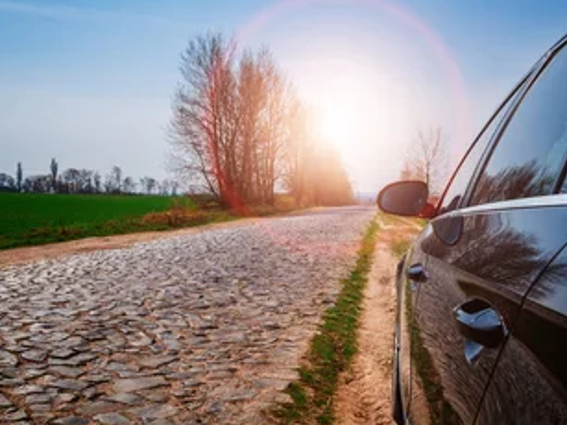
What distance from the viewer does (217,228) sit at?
23.2m

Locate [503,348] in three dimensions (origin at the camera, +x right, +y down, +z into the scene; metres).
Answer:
(0.47, 0.29, 1.16)

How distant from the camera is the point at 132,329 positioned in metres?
6.09

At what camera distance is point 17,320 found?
6331 millimetres

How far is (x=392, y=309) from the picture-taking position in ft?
26.6

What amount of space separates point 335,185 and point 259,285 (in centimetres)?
6678

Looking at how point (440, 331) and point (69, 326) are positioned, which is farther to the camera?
point (69, 326)

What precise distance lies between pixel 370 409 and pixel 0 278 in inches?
300

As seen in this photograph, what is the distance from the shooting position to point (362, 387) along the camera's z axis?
4.83m

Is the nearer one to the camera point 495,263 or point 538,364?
point 538,364

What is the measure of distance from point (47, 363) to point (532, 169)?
449cm

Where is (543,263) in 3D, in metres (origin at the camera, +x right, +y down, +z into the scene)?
(0.55, 0.11, 1.11)

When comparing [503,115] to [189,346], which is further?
[189,346]

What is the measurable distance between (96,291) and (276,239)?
9.60 m

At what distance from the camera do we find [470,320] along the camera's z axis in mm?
1413

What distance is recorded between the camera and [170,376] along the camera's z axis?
4.73 meters

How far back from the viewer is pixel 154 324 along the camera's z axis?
6.36 meters

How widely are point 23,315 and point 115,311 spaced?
1.03m

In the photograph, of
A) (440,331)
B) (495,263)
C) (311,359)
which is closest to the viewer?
(495,263)

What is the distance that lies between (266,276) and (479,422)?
8902 millimetres

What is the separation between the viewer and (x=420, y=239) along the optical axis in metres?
3.37

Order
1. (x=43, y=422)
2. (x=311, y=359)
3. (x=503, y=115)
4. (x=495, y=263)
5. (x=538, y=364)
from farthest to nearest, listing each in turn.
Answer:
(x=311, y=359) → (x=43, y=422) → (x=503, y=115) → (x=495, y=263) → (x=538, y=364)

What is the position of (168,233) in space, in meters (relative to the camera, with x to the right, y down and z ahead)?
(-4.27, 0.75, 20.57)
